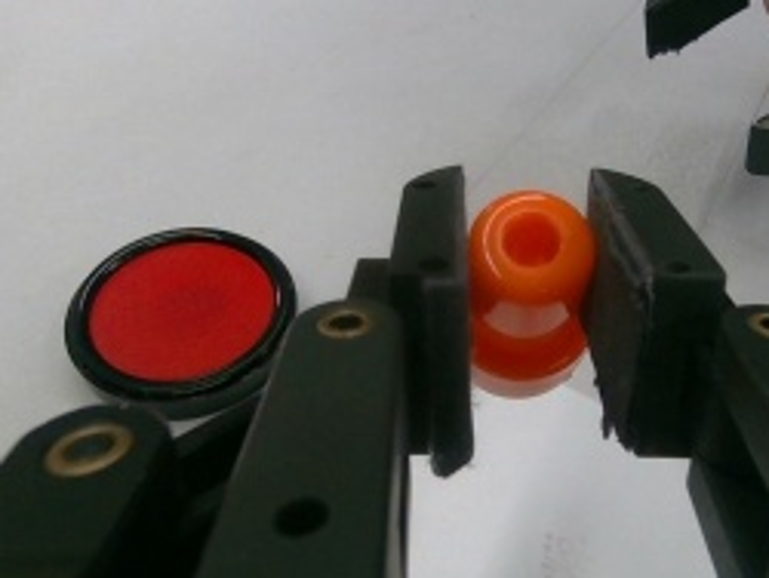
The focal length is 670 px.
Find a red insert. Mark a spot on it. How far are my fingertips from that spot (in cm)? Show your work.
Where the fingertips would meet: at (509, 260), depth ≈ 10.8 cm
Red insert: at (183, 312), depth ≈ 21.0 cm
Ahead = object depth - fingertip depth = 21.0 - 10.8 = 10.2 cm
Right of the fingertips ≈ -9.8 cm
Down from the fingertips ≈ 1.2 cm
Distance = sqrt(ahead^2 + right^2 + down^2) = sqrt(10.2^2 + (-9.8)^2 + 1.2^2) = 14.2 cm
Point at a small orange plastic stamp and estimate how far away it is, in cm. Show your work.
Pixel: (530, 250)
Edges: (532, 192), (532, 395)
Apparent size = 395 - 192 = 203 px
True size ≈ 3.4 cm
Depth = focal length * true size / apparent size = 670 * 3.4 / 203 = 11.2 cm
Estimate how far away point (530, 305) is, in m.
0.10
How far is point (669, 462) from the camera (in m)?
0.21
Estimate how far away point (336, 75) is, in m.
0.32
